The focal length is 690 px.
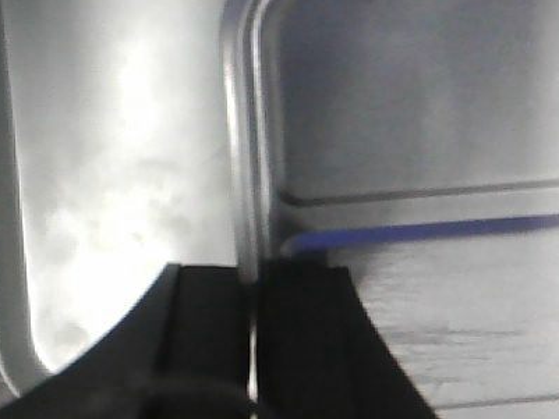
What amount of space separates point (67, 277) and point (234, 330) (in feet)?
0.57

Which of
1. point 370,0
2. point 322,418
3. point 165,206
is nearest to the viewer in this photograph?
point 322,418

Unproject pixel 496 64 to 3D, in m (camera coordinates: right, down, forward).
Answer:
(0.040, -0.027, 0.130)

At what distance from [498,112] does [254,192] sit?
1.94 inches

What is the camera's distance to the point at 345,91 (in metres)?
0.13

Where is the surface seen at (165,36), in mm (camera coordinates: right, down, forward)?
(-44, -67, 260)

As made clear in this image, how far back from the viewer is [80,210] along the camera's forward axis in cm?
26.1

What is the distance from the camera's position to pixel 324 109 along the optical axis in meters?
0.13

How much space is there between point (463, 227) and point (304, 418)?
0.07 metres

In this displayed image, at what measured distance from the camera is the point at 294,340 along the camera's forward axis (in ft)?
0.31

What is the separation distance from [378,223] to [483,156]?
0.077 ft

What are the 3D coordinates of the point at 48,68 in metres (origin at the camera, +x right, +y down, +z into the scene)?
(-0.089, -0.054, 0.258)

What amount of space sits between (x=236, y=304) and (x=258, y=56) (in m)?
0.04

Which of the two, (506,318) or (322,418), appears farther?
(506,318)

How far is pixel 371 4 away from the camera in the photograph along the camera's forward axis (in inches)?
4.84

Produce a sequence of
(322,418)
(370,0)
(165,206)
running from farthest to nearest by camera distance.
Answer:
1. (165,206)
2. (370,0)
3. (322,418)

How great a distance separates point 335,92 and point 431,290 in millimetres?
45

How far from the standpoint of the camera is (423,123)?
13.1cm

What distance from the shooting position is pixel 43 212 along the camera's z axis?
10.11 inches

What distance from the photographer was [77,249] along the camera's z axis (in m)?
0.26

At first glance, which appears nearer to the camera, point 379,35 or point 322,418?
point 322,418

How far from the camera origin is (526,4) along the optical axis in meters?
0.13

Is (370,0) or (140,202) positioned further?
(140,202)
